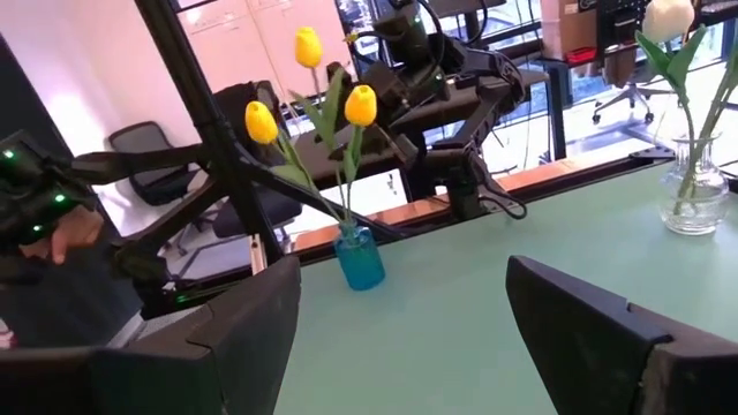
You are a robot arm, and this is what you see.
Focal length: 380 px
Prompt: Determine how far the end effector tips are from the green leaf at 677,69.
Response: 42.8 cm

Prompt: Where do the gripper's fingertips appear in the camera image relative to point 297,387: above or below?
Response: above

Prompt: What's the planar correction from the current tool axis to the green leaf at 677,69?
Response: right: 29.4 cm and up: 5.5 cm

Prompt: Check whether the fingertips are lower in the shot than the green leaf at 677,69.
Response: yes

